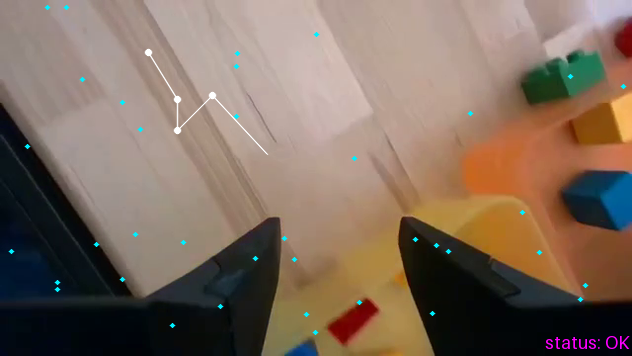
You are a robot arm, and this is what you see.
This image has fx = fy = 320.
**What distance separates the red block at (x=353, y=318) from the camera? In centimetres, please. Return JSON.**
{"result_cm": 19.6}

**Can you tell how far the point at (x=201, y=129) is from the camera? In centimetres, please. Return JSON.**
{"result_cm": 19.7}

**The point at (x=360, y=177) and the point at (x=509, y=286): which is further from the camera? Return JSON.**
{"result": "point at (x=360, y=177)"}

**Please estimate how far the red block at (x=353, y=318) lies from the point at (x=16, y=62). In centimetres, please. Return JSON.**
{"result_cm": 24.4}

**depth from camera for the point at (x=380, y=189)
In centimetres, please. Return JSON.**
{"result_cm": 21.8}

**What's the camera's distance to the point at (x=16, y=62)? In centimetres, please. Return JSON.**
{"result_cm": 17.9}

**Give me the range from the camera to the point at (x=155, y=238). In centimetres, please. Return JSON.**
{"result_cm": 19.5}

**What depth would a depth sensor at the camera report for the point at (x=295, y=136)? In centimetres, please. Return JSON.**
{"result_cm": 20.7}

